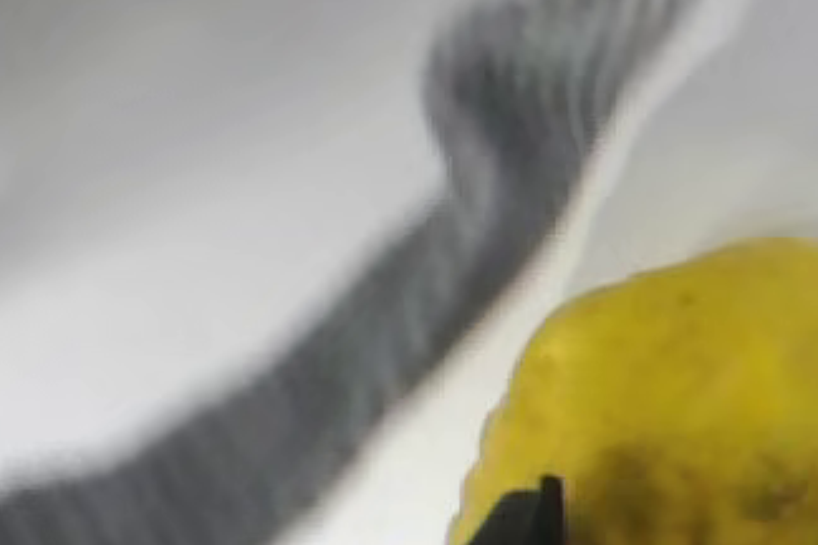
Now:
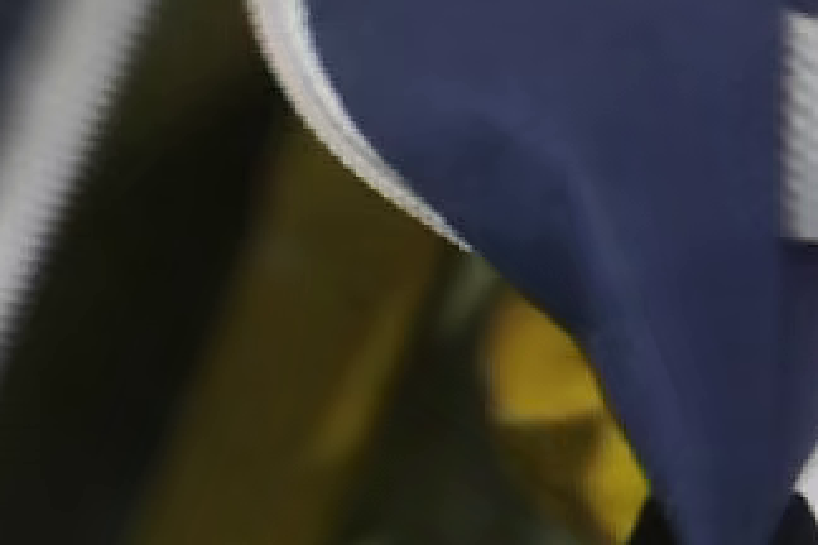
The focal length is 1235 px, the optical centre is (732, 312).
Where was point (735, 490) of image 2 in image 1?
moved
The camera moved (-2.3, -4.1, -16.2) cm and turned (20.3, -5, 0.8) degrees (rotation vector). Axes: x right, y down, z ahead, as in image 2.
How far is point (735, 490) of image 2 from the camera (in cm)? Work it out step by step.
In image 1: it moved, so can't triangulate
Estimated depth ≈ 10.2 cm
